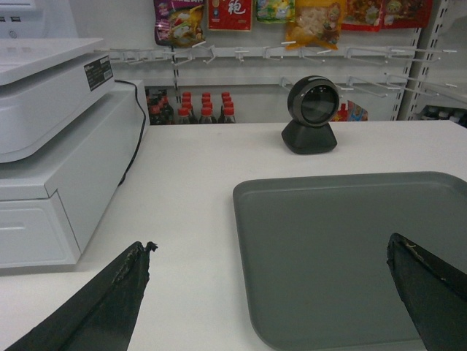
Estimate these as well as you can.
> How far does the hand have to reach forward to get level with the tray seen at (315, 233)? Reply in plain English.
Looking down the gripper's axis, the fingertips are behind the tray seen at (315, 233) by 0.203 m.
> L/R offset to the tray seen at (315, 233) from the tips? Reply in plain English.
Measured left/right from the fingertips, the tray seen at (315, 233) sits 0.087 m to the right.
